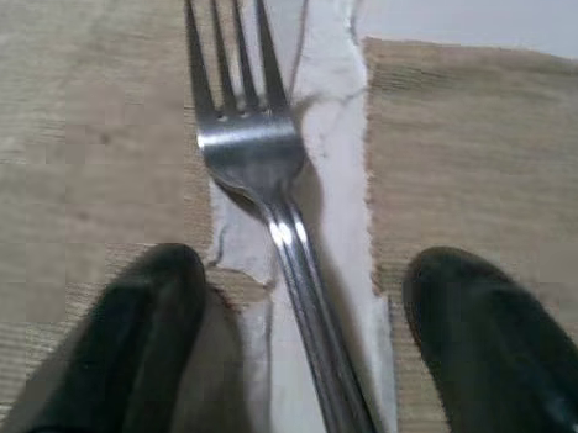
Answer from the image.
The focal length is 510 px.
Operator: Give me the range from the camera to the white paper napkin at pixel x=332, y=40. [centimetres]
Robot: 14.8 cm.
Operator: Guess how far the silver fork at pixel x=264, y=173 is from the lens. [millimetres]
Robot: The silver fork at pixel x=264, y=173 sits about 113 mm away.
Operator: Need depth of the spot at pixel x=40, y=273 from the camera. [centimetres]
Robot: About 9.7 cm.
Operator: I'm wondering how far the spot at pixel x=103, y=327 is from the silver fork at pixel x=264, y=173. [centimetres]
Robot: My estimate is 5.3 cm.
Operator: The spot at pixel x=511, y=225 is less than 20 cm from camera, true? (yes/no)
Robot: Yes.
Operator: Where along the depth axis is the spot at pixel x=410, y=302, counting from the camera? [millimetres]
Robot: Looks like 98 mm.
